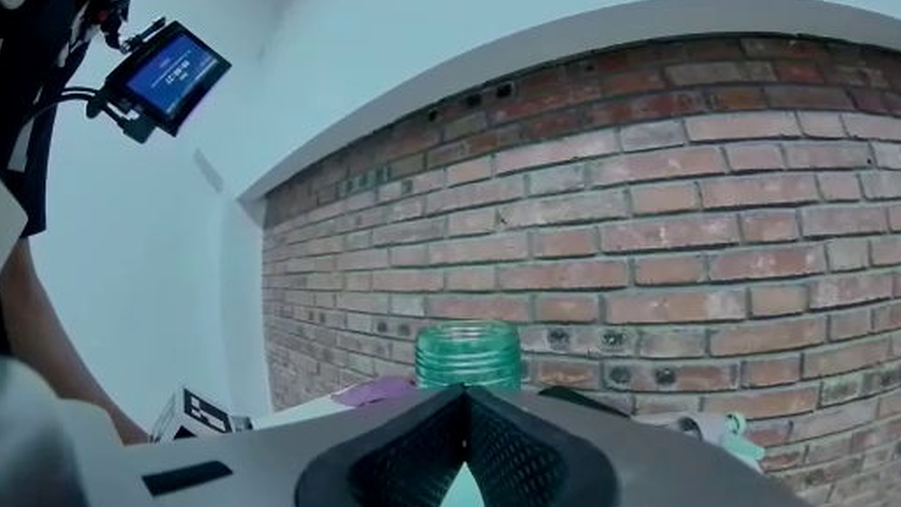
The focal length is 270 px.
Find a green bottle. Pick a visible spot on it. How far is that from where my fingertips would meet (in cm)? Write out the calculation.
Where the fingertips would meet: at (446, 378), depth ≈ 10.7 cm
Green bottle: at (451, 351), depth ≈ 13.9 cm
Ahead = object depth - fingertip depth = 13.9 - 10.7 = 3.2 cm
Right of the fingertips ≈ 0.1 cm
Down from the fingertips ≈ 0.0 cm
Distance = sqrt(ahead^2 + right^2 + down^2) = sqrt(3.2^2 + 0.1^2 + 0.0^2) = 3.2 cm
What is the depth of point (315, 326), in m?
0.85
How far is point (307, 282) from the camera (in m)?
0.89
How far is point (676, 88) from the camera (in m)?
0.36
